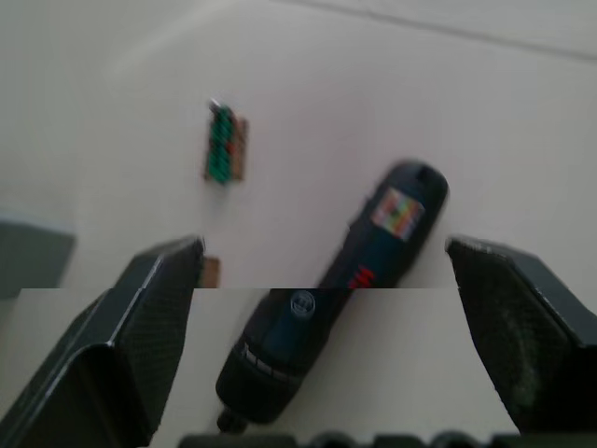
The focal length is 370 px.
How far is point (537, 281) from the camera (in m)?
0.07
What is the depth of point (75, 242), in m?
0.24
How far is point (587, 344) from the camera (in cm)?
5.7
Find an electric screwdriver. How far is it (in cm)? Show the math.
Position in the image: (283, 340)
Opposite edges: (225, 408), (436, 171)
Apparent size = √((436 − 225)² + (408 − 171)²) = 317 px
Real size ≈ 16.2 cm
Distance = focal length × real size / apparent size = 370 × 16.2 / 317 = 18.9 cm
